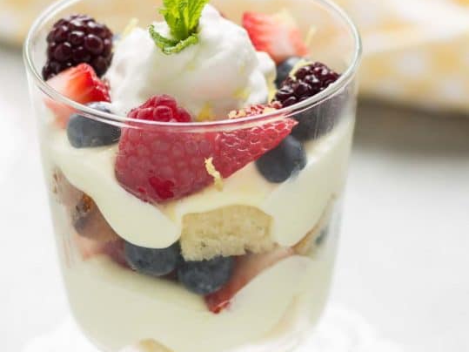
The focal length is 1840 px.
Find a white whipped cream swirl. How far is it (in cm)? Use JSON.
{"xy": [192, 69], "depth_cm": 47.3}
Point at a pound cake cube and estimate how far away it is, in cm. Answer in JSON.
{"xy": [225, 233], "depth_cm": 46.4}
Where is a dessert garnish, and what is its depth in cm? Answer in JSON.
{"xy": [182, 2], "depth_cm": 47.9}
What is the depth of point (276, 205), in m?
0.465
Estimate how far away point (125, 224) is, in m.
0.467
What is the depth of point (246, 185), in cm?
45.8
